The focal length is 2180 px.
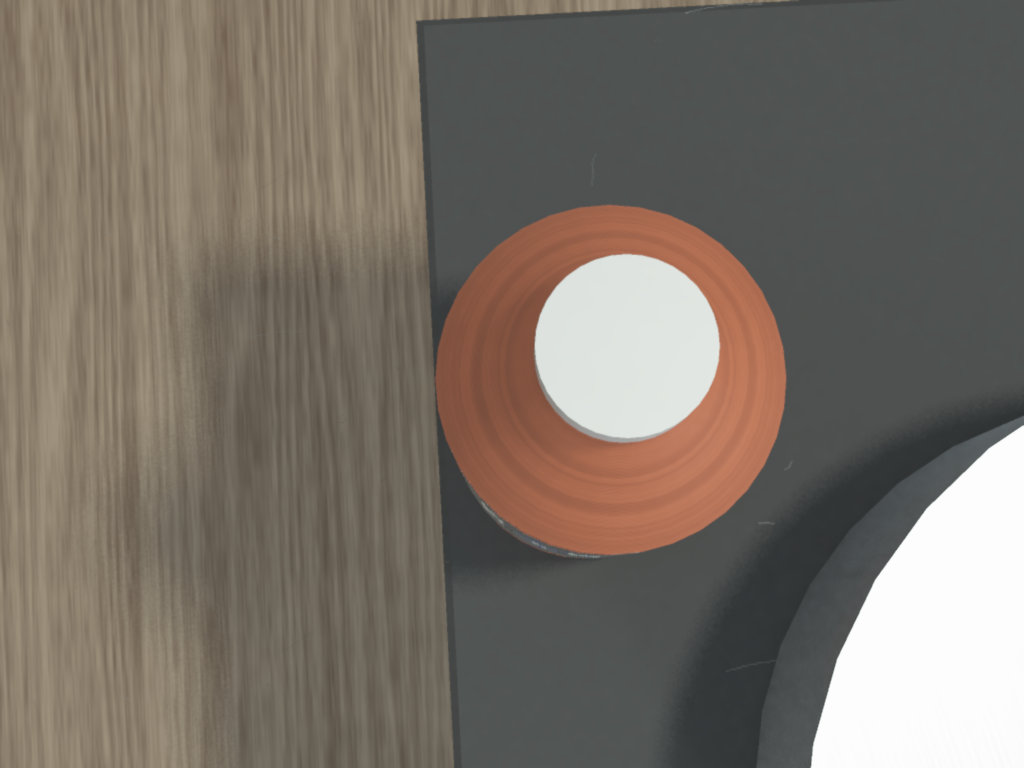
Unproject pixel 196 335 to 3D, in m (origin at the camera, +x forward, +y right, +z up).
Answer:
(1.320, -0.191, 0.029)

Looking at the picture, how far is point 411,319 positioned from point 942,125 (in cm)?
78.3

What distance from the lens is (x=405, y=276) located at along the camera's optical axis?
1323 mm

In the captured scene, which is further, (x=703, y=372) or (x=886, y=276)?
(x=886, y=276)

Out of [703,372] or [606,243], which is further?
[606,243]

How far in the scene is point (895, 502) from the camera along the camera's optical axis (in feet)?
1.660

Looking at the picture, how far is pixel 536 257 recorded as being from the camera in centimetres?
40.0

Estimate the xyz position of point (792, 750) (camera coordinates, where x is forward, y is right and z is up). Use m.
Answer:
(0.466, 0.060, -0.078)

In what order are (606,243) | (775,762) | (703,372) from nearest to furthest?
(703,372), (606,243), (775,762)

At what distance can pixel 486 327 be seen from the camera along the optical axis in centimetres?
39.8

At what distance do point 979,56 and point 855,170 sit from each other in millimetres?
44

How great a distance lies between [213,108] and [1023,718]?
887mm

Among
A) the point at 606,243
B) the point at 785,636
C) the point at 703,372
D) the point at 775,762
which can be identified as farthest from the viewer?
the point at 785,636

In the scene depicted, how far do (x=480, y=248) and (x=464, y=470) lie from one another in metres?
0.152

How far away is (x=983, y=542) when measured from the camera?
1.781 ft

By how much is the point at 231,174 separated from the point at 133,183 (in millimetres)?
60

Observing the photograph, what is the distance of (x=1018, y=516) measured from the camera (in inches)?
21.39

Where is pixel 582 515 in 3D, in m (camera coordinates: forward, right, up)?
(0.399, 0.013, -0.024)

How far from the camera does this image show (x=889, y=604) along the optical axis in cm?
54.2

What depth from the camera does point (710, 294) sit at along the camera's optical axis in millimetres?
392

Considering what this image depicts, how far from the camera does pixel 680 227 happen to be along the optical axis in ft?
1.352

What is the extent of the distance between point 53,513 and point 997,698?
2.844ft

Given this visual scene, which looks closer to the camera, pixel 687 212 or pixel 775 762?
pixel 775 762
